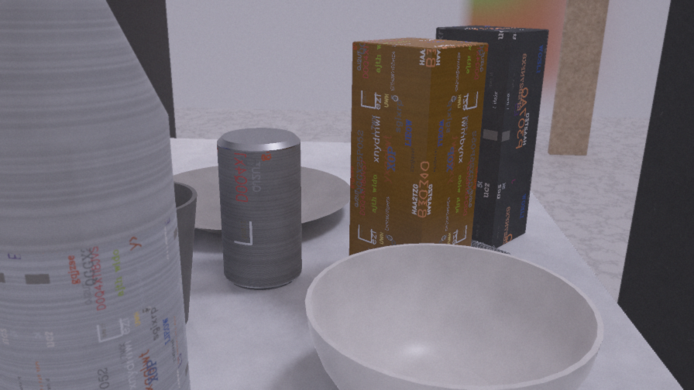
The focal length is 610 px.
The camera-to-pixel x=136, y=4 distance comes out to 2.12 m.
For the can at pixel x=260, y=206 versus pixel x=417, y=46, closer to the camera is pixel x=417, y=46.
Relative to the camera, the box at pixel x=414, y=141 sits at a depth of 0.42 m.
